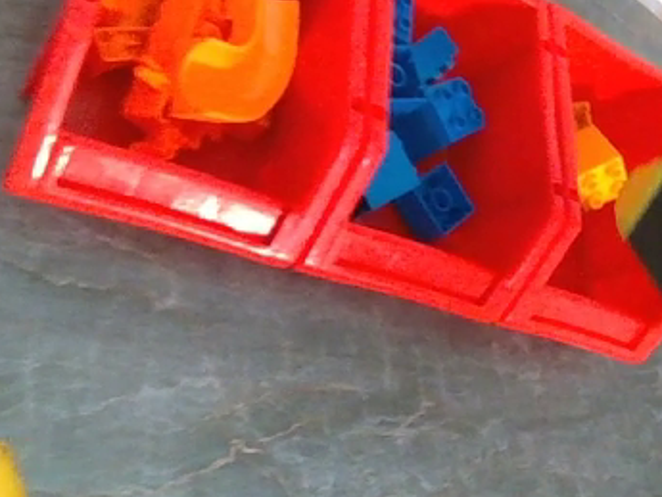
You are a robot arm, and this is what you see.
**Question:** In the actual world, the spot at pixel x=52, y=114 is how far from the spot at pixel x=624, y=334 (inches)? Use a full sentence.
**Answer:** The estimated distance from the spot at pixel x=624, y=334 to the spot at pixel x=52, y=114 is 13.0 inches.

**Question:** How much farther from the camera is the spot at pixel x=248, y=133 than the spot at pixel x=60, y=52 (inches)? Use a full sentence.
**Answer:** The depth gap between the spot at pixel x=60, y=52 and the farther spot at pixel x=248, y=133 is 4.0 inches.

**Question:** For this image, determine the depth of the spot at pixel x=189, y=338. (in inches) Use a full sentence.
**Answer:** The z-distance from the camera to the spot at pixel x=189, y=338 is 12.8 inches.

